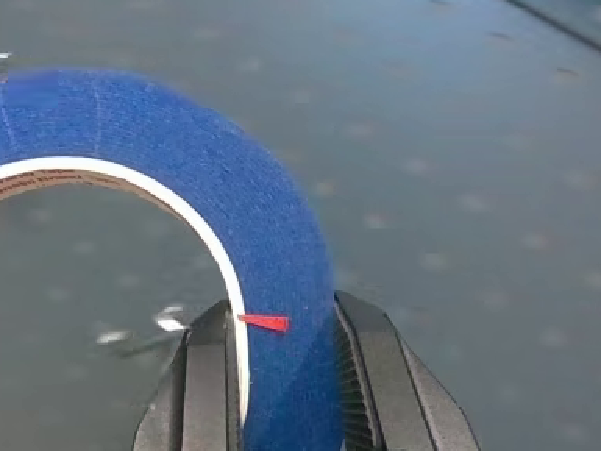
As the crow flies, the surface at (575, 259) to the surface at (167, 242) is sixteen centimetres.
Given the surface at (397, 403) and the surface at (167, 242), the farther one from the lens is the surface at (167, 242).
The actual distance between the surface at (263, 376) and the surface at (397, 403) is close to three centimetres.
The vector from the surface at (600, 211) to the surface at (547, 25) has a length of seven centimetres.
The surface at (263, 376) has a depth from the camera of eleven centimetres.
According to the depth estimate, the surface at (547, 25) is twenty-five centimetres from the camera.
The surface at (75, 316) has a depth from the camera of twenty-seven centimetres.
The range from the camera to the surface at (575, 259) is twenty-four centimetres.
